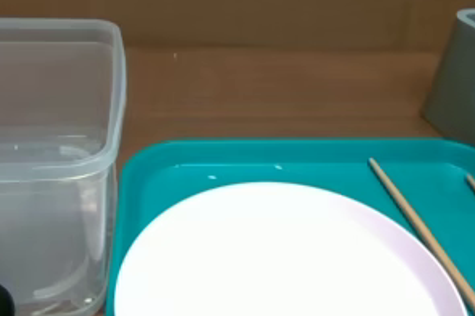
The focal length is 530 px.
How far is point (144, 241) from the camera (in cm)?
30.3
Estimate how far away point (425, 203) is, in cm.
38.8
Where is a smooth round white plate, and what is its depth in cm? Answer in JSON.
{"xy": [292, 310], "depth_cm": 29.2}
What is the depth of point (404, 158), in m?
0.43
